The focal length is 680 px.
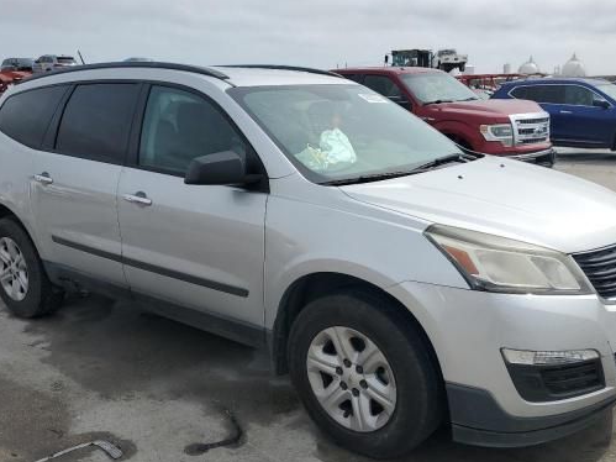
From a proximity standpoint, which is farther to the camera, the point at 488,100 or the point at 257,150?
the point at 488,100

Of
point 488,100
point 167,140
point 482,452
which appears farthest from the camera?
point 488,100

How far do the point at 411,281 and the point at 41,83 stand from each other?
3.38 meters

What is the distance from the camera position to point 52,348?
177 inches

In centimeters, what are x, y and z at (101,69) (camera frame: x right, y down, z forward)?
(-132, -103, 443)

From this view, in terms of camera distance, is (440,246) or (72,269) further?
(72,269)

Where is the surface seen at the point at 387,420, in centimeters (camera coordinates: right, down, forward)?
(35, 83, 297)

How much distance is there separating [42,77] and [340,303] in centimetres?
316

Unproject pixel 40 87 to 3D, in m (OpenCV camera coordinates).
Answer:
(-1.90, -1.02, 4.88)

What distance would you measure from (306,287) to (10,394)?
1894 mm

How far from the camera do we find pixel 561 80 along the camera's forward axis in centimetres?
1429

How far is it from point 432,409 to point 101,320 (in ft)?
9.69

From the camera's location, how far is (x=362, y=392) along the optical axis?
3.03m

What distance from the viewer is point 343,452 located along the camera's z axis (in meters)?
3.18

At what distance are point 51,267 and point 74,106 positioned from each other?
3.62 feet

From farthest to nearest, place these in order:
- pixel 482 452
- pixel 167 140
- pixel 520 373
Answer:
pixel 167 140
pixel 482 452
pixel 520 373

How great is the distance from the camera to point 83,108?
4.41m

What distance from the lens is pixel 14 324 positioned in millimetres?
4952

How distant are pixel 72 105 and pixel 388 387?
9.43 feet

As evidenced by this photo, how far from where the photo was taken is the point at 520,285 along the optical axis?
105 inches

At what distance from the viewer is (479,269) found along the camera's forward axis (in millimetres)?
2683

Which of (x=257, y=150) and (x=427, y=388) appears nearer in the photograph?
(x=427, y=388)

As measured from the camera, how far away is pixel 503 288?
8.69ft
